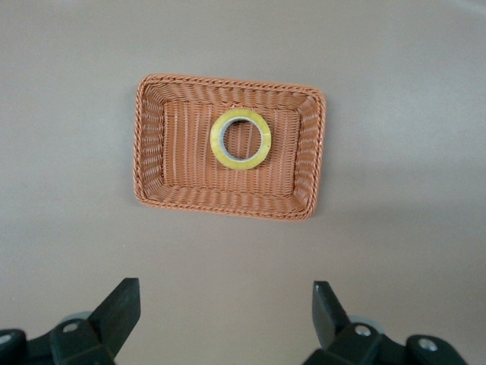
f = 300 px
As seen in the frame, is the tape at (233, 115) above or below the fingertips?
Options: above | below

above

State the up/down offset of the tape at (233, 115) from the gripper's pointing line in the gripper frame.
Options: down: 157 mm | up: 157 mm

up: 157 mm

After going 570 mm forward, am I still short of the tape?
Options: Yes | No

No

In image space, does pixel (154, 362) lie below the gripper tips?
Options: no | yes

yes

